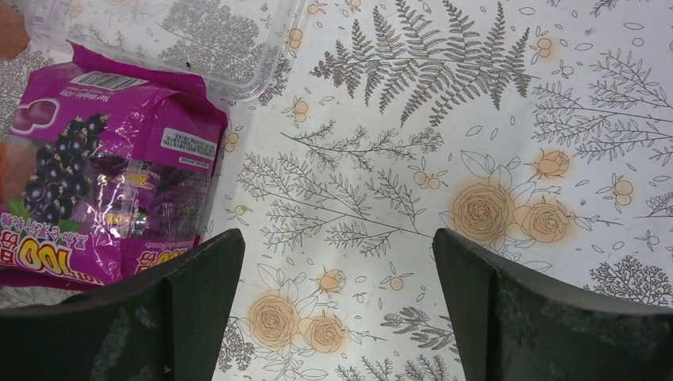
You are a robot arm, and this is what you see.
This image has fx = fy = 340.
How far left or right should I steer the arm to line up with the snack bag seen at (117, 128)?
(A) right: 13.6 cm (B) left: 13.6 cm
B
how far in front of the tool tip is the snack bag seen at (117, 128), along the approach
(A) 8.3 cm (B) 12.9 cm
A
